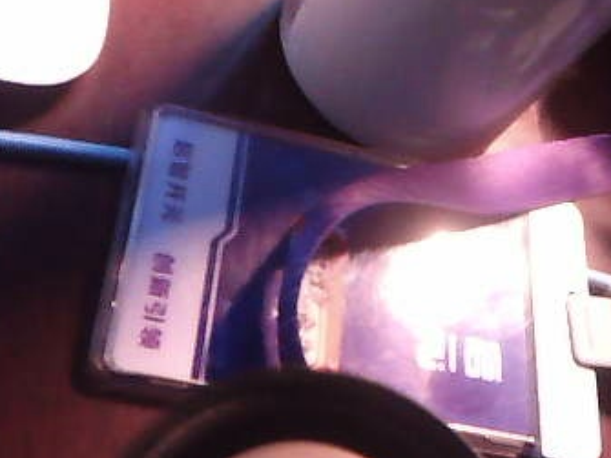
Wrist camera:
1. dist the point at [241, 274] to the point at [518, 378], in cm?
6.2 cm.
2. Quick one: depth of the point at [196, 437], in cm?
10.2 cm.
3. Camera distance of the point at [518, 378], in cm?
17.6 cm.
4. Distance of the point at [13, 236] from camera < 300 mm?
Yes.
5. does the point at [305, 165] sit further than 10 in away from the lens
No.
